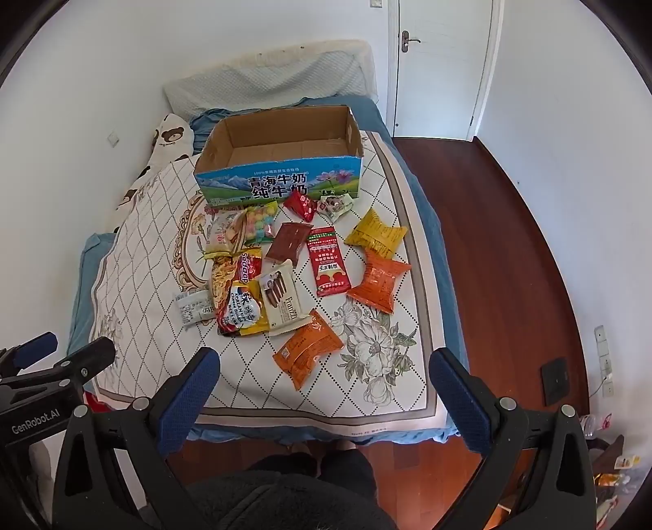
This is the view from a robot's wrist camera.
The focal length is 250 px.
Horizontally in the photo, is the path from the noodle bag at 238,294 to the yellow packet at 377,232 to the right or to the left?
right

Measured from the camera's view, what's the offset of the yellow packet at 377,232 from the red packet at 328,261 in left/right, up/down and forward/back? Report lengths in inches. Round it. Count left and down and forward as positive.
[-3, -2, 0]

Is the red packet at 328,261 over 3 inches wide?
No

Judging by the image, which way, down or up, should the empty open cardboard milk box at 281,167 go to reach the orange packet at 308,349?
down

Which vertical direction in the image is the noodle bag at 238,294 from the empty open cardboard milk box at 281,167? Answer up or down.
down

